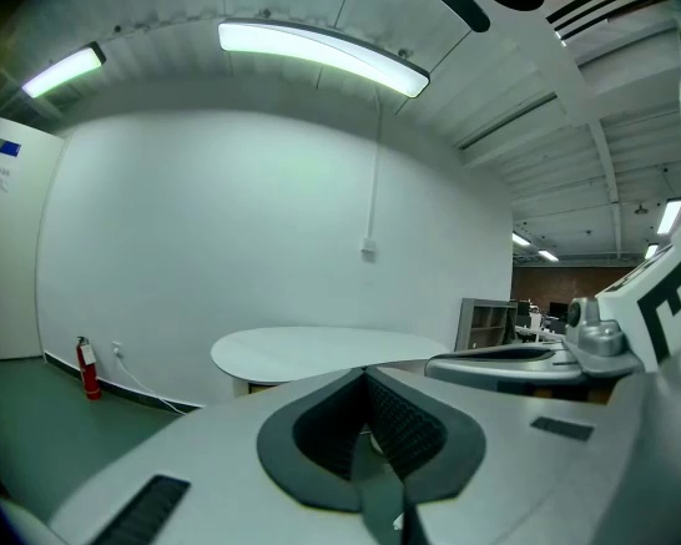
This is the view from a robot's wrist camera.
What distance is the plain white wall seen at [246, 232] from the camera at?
106.2 cm
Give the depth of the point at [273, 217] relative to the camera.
110.0 cm
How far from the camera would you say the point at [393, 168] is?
128.4 cm
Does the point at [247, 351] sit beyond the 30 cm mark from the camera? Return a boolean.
True
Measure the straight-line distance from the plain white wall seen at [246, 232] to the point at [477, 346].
216.5 cm
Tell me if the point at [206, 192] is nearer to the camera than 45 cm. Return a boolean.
False
